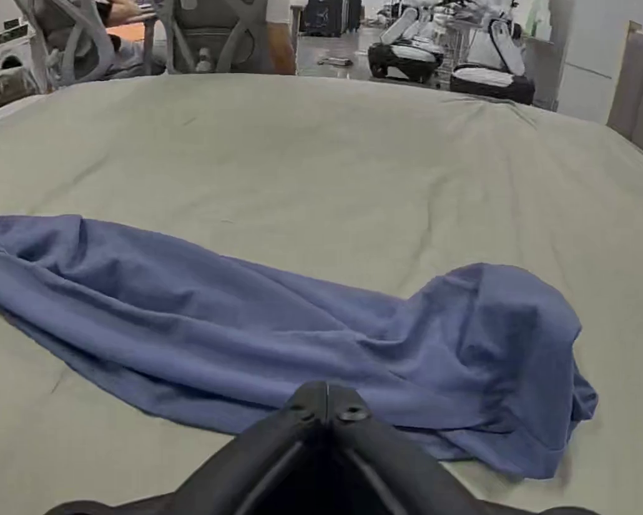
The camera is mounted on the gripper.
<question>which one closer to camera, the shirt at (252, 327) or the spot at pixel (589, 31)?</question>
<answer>the shirt at (252, 327)</answer>
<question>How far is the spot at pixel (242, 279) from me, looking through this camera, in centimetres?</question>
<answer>roughly 25 cm</answer>
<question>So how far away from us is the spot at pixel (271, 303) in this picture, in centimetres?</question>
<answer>roughly 24 cm</answer>
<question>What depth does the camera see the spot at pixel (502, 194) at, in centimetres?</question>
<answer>roughly 43 cm</answer>
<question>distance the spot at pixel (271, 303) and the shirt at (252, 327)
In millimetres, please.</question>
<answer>roughly 22 mm</answer>
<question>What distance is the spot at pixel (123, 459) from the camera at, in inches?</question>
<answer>roughly 7 in</answer>
